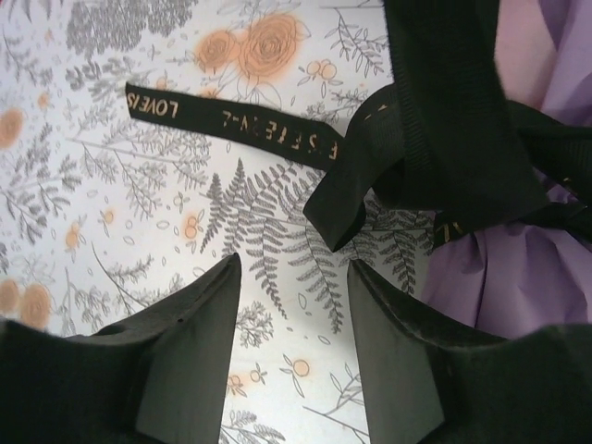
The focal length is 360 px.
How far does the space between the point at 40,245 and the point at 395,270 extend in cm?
28.3

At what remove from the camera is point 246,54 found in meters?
0.231

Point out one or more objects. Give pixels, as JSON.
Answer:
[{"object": "ribbon", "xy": [338, 208]}]

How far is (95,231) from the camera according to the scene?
0.266 meters

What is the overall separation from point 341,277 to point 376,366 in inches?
3.35

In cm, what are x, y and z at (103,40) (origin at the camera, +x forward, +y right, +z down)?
(29.9, -16.2, -15.0)

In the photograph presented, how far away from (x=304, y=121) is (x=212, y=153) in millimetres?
65

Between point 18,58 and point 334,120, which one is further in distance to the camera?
point 18,58

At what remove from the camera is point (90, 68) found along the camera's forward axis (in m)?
0.301

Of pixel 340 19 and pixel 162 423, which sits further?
pixel 340 19

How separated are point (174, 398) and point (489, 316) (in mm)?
92

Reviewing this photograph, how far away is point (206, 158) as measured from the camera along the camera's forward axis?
0.758 ft

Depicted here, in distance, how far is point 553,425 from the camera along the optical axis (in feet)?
0.118

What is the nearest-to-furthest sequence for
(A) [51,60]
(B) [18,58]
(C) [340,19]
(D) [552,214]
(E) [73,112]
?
(D) [552,214] → (C) [340,19] → (E) [73,112] → (A) [51,60] → (B) [18,58]

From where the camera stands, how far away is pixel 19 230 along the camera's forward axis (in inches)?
12.16

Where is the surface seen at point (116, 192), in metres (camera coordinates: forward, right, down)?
(0.263, -0.132, -0.020)

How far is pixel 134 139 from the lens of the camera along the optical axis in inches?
10.37

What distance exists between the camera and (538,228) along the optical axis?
4.55 inches
